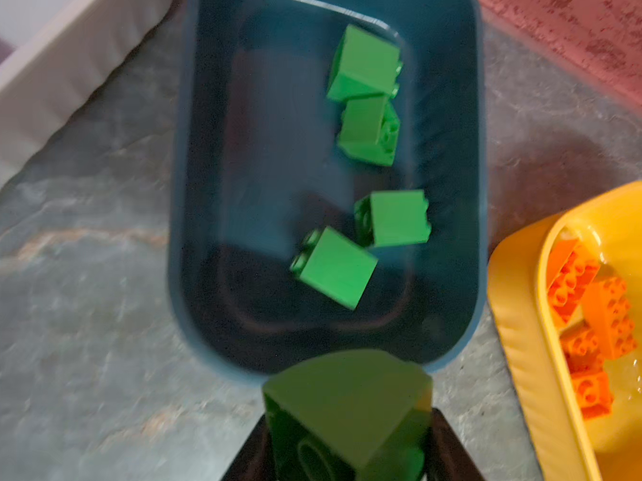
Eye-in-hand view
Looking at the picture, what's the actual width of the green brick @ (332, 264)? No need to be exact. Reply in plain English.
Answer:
The estimated width of the green brick @ (332, 264) is 2 inches.
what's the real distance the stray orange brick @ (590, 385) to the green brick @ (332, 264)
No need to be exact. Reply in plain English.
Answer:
Measured in 3D, the distance from the stray orange brick @ (590, 385) to the green brick @ (332, 264) is 9 inches.
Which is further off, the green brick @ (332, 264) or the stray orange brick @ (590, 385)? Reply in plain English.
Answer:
For the green brick @ (332, 264) versus the stray orange brick @ (590, 385), the deeper object is the stray orange brick.
